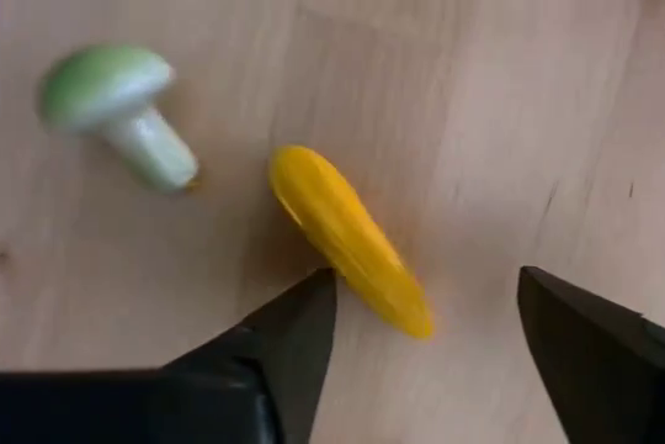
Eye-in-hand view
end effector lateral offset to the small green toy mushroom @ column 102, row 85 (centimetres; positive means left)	7.0
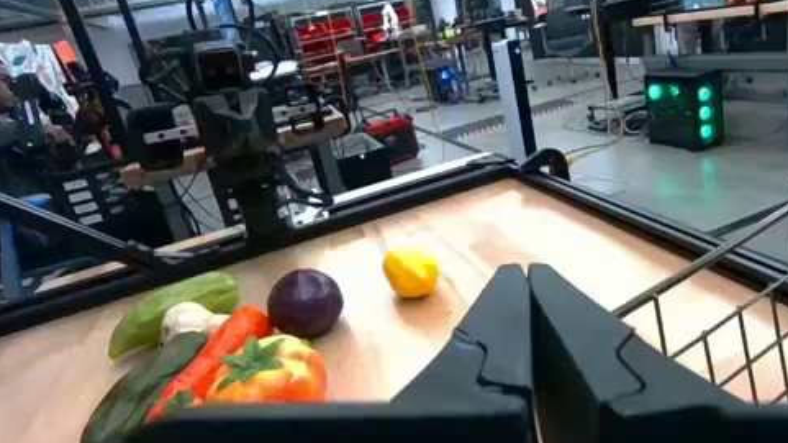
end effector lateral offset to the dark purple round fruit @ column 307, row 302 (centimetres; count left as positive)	15.3
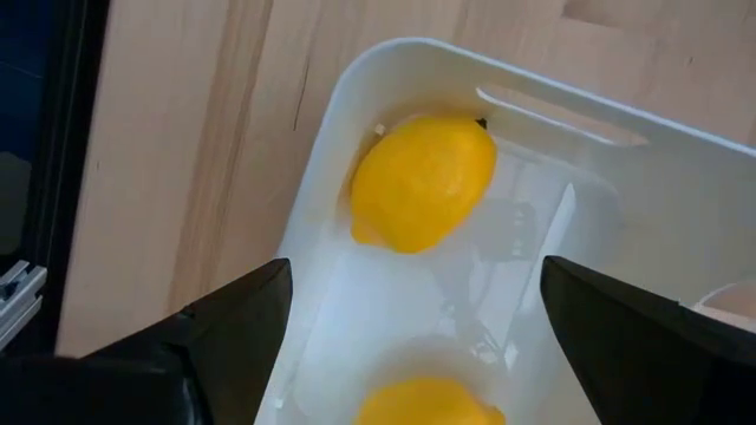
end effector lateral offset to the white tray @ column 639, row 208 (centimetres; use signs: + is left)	-11.6
